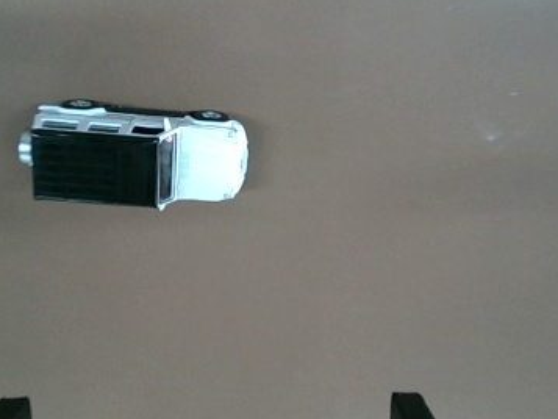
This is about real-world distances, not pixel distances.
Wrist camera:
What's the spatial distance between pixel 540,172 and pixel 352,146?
About 12.9 centimetres

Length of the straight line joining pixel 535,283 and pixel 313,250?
About 16.4 centimetres

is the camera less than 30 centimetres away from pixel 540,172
No

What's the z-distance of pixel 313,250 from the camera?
About 42.3 centimetres

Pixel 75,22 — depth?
About 34.9 centimetres

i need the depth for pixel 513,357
About 47.1 centimetres

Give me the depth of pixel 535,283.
About 44.6 centimetres

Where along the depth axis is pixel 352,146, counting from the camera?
About 39.4 centimetres

